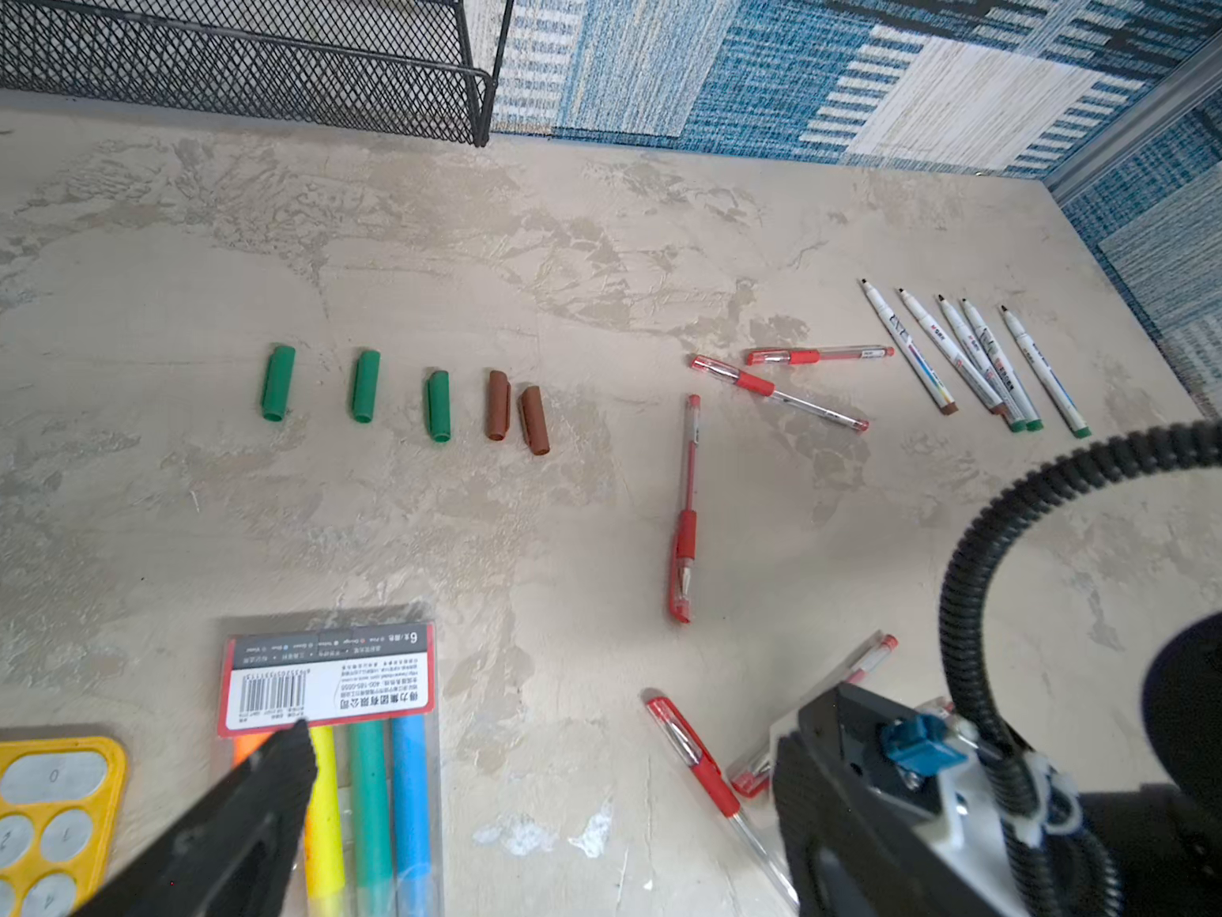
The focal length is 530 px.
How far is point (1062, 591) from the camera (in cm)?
39.9
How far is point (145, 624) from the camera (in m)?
0.247
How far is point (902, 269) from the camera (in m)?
0.510
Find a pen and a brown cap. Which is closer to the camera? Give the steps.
Pen: pixel (754, 383), depth ~ 39.1 cm
Brown cap: pixel (533, 416), depth ~ 33.3 cm
Depths: 33.3 < 39.1
Answer: brown cap
